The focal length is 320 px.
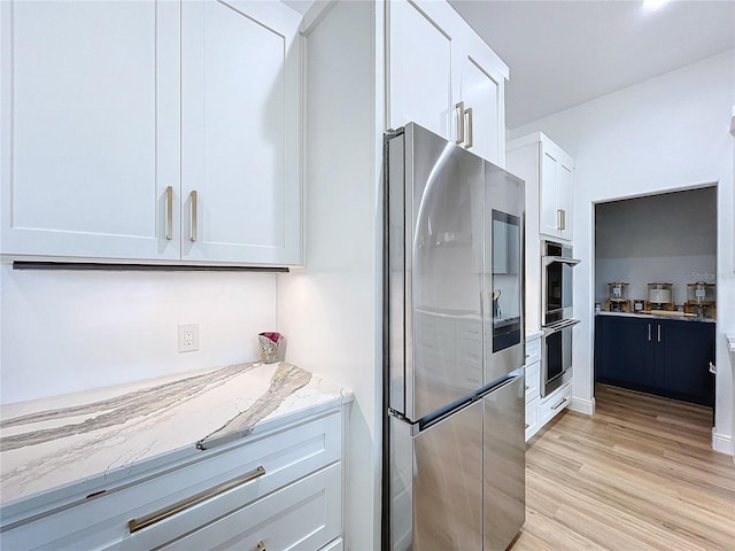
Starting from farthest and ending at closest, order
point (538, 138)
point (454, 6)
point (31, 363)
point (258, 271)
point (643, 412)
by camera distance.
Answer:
point (643, 412) → point (538, 138) → point (454, 6) → point (258, 271) → point (31, 363)

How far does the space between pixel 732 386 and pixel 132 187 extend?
3940mm

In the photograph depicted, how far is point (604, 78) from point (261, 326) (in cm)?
350

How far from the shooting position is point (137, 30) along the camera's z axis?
1.01 metres

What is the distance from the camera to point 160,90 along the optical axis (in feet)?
3.44

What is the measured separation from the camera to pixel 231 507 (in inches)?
35.4

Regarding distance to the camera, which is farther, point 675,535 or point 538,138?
point 538,138

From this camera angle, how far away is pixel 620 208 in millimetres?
4305

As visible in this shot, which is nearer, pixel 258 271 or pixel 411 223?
pixel 411 223

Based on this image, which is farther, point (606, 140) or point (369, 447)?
point (606, 140)

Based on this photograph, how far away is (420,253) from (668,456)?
284cm

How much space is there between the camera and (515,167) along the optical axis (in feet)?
9.39

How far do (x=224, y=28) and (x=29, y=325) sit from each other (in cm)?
124

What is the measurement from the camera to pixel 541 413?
2.59 metres

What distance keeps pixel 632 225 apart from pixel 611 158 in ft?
5.52

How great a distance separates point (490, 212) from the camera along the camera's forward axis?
4.40ft

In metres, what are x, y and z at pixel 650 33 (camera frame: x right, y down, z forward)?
(2.02, -1.72, 2.29)

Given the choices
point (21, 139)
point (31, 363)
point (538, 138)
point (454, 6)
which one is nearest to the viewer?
point (21, 139)

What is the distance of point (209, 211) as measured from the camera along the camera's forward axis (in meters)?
1.16

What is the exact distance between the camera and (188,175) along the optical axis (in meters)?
1.11

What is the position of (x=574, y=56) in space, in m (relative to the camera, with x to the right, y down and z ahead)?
(1.62, -1.71, 2.51)

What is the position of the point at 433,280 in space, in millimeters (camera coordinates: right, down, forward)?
(220, 17, 1071)

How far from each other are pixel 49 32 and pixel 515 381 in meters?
2.06
